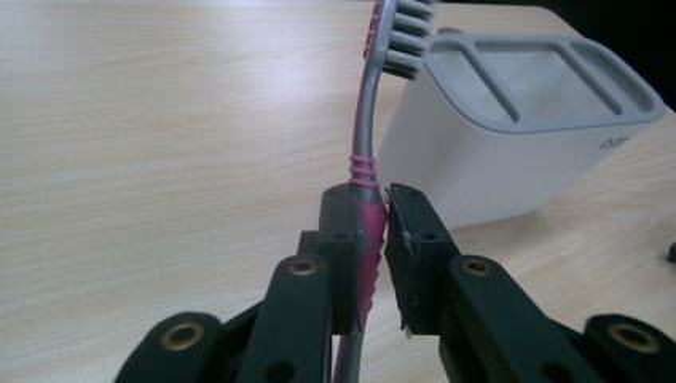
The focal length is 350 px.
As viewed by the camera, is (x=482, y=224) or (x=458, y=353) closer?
(x=458, y=353)

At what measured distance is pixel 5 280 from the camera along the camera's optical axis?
181 mm

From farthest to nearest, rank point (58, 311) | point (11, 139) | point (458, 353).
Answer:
1. point (11, 139)
2. point (58, 311)
3. point (458, 353)

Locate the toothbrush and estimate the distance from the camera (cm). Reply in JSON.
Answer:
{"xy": [367, 160], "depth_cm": 9.9}

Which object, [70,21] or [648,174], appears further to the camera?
[648,174]

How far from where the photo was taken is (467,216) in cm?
24.3

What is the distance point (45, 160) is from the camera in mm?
224

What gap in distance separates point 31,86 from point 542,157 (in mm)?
352

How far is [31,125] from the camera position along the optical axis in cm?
23.6

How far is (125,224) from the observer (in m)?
0.211

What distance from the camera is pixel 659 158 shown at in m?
0.373

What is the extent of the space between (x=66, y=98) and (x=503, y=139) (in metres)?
0.297

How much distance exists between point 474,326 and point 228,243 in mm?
184

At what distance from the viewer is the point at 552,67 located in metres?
0.232

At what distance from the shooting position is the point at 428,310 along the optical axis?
3.17 inches

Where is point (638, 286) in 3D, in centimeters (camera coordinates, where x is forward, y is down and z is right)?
(26.8, 7.4, 23.5)

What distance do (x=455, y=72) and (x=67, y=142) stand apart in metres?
0.258

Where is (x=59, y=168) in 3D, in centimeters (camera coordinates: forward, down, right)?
(22.2, -1.5, -18.0)

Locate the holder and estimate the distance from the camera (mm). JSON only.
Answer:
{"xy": [479, 160], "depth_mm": 179}
